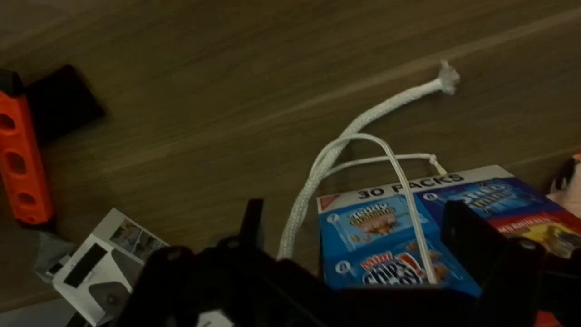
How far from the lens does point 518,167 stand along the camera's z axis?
0.43 metres

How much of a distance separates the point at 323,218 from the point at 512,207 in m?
0.21

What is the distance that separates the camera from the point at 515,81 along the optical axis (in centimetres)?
38.4

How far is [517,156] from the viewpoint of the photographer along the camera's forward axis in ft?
1.40

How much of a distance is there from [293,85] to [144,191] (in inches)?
10.04

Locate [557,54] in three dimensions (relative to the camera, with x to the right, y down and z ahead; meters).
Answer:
(0.295, -0.123, 0.370)

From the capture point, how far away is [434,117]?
1.329 ft

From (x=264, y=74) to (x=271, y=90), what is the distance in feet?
0.06

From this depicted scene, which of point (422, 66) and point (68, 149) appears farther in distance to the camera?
point (68, 149)

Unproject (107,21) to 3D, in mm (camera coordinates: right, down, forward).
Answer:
(-204, -159, 369)

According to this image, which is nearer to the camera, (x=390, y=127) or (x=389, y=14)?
(x=389, y=14)

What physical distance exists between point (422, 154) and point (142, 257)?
15.61 inches

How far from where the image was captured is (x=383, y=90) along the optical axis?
0.39m

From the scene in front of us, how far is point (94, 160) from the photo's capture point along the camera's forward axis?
1.454 ft

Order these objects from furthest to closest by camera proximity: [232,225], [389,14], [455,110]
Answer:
1. [232,225]
2. [455,110]
3. [389,14]

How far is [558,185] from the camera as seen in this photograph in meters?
0.42

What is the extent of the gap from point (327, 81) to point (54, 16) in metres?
0.31

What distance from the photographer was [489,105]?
0.40 meters

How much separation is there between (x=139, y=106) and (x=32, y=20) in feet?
0.46

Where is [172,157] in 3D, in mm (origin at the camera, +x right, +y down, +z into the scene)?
(-158, -10, 439)

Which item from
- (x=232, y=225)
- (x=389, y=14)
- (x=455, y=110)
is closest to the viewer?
(x=389, y=14)

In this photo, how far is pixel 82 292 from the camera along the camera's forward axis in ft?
1.51
